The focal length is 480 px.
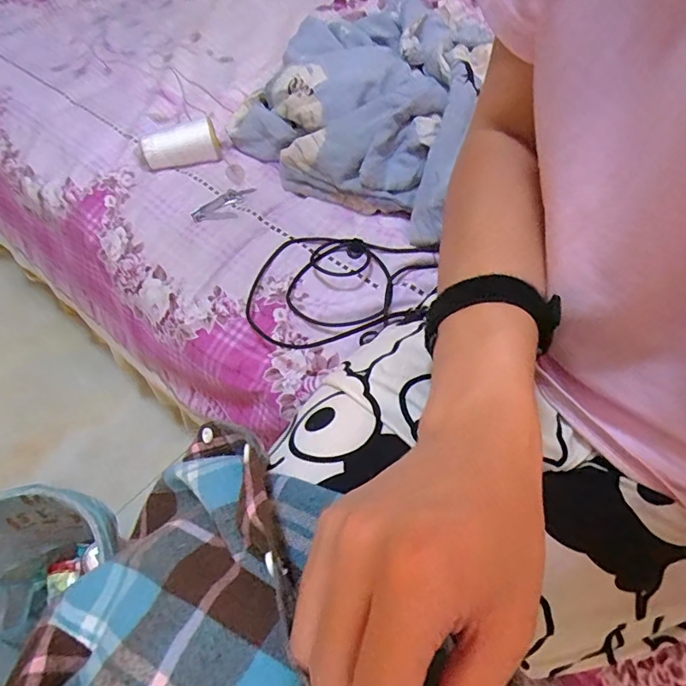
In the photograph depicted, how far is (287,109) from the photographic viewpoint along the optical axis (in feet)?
2.176

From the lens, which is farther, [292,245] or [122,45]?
[122,45]

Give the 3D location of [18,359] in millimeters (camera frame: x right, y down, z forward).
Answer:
(-695, 36, 1019)

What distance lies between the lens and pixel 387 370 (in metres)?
0.340

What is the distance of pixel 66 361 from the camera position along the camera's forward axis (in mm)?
1006

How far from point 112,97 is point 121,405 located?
0.575 meters

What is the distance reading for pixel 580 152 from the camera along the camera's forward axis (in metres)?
0.243

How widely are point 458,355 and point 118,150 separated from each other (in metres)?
0.673

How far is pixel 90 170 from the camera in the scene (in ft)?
2.312

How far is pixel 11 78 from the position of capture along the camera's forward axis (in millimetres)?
777

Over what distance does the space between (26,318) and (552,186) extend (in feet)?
3.730

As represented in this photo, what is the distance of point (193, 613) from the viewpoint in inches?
9.14

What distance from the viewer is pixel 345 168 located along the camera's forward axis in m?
0.631

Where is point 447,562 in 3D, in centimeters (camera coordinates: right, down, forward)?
(3.5, 7.3, 15.8)

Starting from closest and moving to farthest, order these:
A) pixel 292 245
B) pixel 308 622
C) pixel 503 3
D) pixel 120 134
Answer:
pixel 308 622, pixel 503 3, pixel 292 245, pixel 120 134

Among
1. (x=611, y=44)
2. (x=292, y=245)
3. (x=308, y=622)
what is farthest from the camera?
(x=292, y=245)

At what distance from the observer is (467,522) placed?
169 mm

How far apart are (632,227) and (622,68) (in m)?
0.074

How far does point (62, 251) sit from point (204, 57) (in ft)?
1.414

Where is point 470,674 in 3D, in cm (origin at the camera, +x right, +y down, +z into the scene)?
(4.5, 11.6, 16.7)

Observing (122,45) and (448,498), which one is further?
(122,45)

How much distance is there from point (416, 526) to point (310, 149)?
1.884ft

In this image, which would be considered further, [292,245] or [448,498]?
[292,245]
